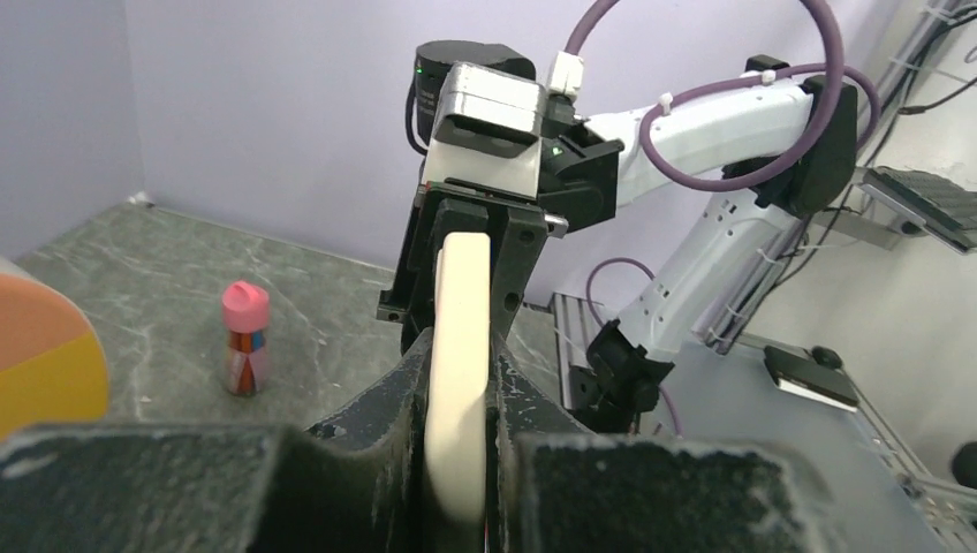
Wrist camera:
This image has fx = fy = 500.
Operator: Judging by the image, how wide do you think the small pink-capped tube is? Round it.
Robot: My estimate is 3 cm.
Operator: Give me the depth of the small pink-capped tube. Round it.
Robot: I'd say 47 cm.
